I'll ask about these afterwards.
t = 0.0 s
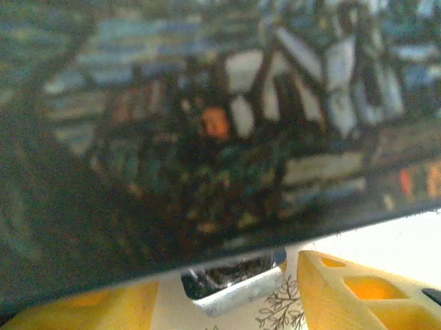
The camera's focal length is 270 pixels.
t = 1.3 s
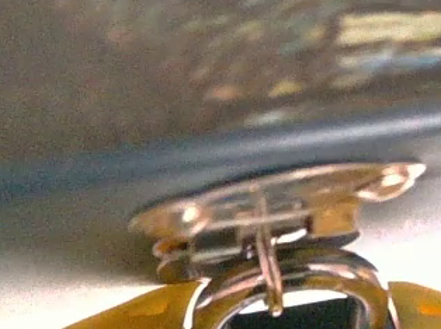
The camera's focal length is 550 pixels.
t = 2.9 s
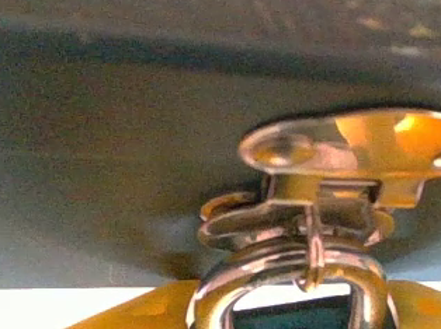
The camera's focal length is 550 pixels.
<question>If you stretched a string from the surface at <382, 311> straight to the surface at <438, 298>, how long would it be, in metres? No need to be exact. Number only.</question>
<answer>0.02</answer>
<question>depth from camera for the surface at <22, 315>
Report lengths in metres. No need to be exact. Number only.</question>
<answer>0.31</answer>
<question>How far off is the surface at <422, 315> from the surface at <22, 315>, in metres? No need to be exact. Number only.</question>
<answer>0.27</answer>
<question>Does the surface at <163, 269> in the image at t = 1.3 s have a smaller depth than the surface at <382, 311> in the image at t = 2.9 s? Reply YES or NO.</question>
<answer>NO</answer>
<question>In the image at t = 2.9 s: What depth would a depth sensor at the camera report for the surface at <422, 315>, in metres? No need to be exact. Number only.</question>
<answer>0.08</answer>
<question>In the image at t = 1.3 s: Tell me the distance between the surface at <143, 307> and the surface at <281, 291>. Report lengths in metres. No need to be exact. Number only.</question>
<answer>0.02</answer>
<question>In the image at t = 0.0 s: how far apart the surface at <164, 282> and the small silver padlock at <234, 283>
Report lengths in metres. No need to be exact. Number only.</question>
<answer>0.03</answer>
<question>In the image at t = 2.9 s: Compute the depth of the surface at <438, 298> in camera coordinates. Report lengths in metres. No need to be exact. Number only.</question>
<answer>0.08</answer>
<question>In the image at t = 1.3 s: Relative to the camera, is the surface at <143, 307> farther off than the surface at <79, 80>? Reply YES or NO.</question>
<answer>YES</answer>
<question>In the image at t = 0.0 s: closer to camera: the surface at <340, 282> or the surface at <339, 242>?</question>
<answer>surface at <340, 282></answer>
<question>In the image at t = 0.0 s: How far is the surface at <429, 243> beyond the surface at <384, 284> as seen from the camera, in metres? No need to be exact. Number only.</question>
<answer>0.04</answer>
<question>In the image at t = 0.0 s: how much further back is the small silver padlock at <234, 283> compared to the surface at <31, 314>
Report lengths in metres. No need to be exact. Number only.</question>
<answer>0.02</answer>
